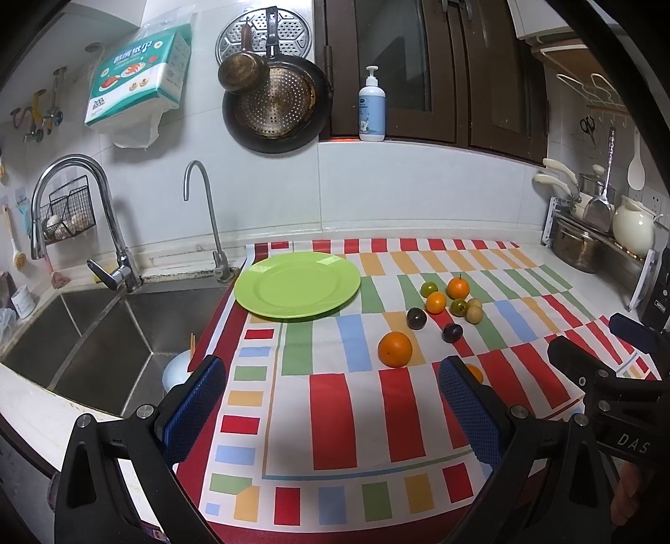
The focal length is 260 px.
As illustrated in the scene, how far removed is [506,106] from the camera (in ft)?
1.640

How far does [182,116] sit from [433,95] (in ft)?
2.031

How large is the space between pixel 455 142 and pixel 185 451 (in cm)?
77.3

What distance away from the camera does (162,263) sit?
58.0cm

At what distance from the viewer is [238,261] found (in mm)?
577

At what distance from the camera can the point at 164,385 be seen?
1.510ft

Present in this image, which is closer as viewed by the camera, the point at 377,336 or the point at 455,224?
the point at 377,336

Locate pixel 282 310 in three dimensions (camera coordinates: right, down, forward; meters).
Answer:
(-0.074, 0.039, 0.379)

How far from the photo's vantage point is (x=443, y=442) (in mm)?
200

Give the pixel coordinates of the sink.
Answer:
[84, 335]

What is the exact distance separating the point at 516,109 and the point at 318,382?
90.4 cm

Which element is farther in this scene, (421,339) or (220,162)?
(220,162)

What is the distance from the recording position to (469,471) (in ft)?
0.545

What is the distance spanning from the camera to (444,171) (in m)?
0.543

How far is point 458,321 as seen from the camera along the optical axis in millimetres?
357

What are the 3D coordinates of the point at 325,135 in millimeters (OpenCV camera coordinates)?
(-15, -357, 544)

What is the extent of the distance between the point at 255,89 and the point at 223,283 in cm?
41.4
